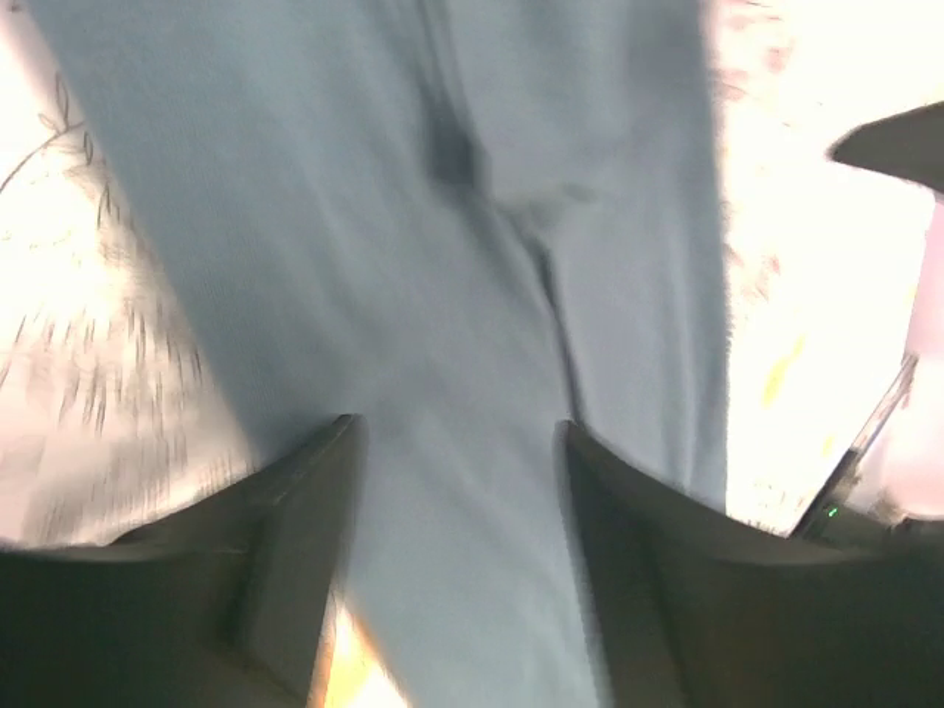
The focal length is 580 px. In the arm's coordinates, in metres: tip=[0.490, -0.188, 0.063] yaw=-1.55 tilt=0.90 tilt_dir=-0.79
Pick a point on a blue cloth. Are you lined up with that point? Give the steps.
Blue cloth: at (348, 173)
Spot straight below the gripper: (370, 389)
Offset right in the image ≈ -0.005 m
Offset up in the image ≈ 0.063 m
Image right, in the arm's axes = (cos(yaw), sin(yaw)) = (cos(-1.55), sin(-1.55)) = (0.021, -1.000)
Image up, in the arm's axes = (-sin(yaw), cos(yaw)) = (1.000, 0.021)
Move = offset right × image right + offset up × image up = -0.005 × (0.021, -1.000) + 0.063 × (1.000, 0.021) = (0.063, 0.006) m
New position = tip + move = (0.490, -0.188) + (0.063, 0.006) = (0.553, -0.182) m
Distance to move = √(0.063² + 0.006²) = 0.063 m
Lined up (within 0.02 m)? 0.063 ≥ 0.02, so no
